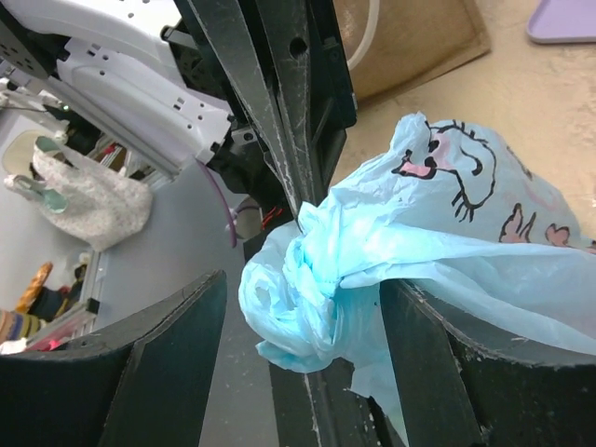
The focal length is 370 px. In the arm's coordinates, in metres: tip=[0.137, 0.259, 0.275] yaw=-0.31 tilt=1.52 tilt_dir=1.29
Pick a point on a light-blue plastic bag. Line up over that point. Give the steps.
Light-blue plastic bag: pixel (431, 213)
Going straight down, the gripper lands at: (301, 273)
Error right in the picture ≈ 0.053 m
Error up in the picture ≈ 0.019 m
Picture right, in the arm's axes = (cos(yaw), sin(yaw)) = (cos(-0.31), sin(-0.31)) = (0.952, -0.305)
Picture up, in the arm's axes = (-sin(yaw), cos(yaw)) = (0.305, 0.952)
Move = error right × picture right + error up × picture up = 0.053 × (0.952, -0.305) + 0.019 × (0.305, 0.952) = (0.056, 0.002) m
New position = tip + move = (0.137, 0.259) + (0.056, 0.002) = (0.193, 0.261) m
Distance to move = √(0.056² + 0.002²) = 0.056 m
Lined up before the move (within 0.02 m)? 0.056 ≥ 0.02, so no
